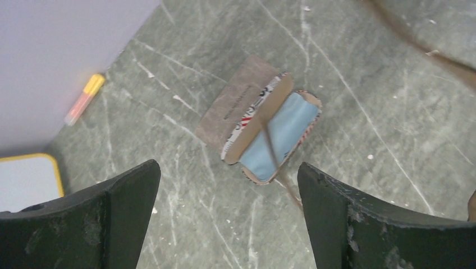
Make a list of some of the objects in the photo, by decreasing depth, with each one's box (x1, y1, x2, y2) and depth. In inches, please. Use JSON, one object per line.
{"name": "white board with yellow edge", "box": [0, 154, 64, 212], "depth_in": 16.6}
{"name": "open cardboard box", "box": [195, 55, 322, 184], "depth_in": 14.9}

